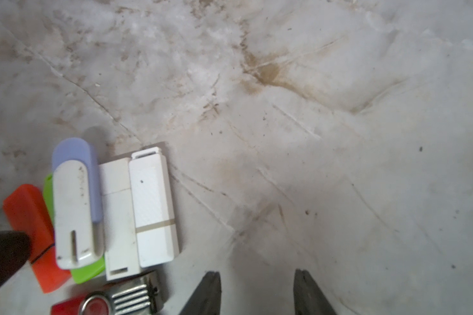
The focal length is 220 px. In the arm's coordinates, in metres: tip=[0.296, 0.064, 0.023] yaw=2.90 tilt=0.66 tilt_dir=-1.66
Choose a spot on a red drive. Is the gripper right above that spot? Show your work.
Red drive: pixel (91, 314)
Spot straight below the gripper: (262, 273)
Offset right in the image: about -0.081 m
Offset up in the image: about -0.017 m
Image right, in the arm's axes = (cos(yaw), sin(yaw)) = (cos(2.90), sin(2.90)) = (-0.971, 0.239)
Image up, in the arm's axes = (-sin(yaw), cos(yaw)) = (-0.239, -0.971)
Move = offset right * image right + offset up * image up = -0.081 * (-0.971, 0.239) + (-0.017) * (-0.239, -0.971) = (0.083, -0.003) m
Goal = tip + move = (0.296, 0.064) + (0.083, -0.003) = (0.379, 0.061) m
Distance to move = sqrt(0.083^2 + (-0.003)^2) = 0.083 m
Lined up (within 0.02 m)? 0.083 >= 0.02, so no
